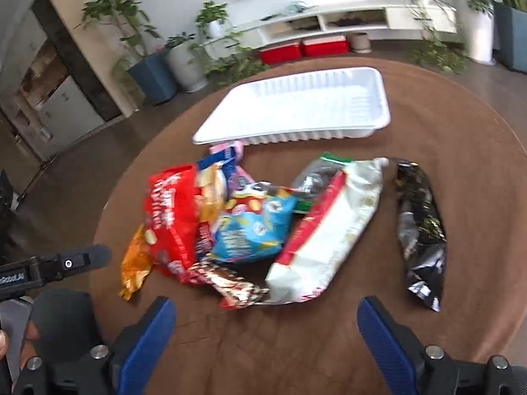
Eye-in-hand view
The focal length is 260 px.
[request] Confirm or deny: the blue bag seen at (252, 231) is wider than 10 centimeters. (yes/no)
[reply] no
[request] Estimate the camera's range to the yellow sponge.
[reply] no yellow sponge in view
[request] Give the pixel coordinates of the empty white tray.
[reply] (298, 105)
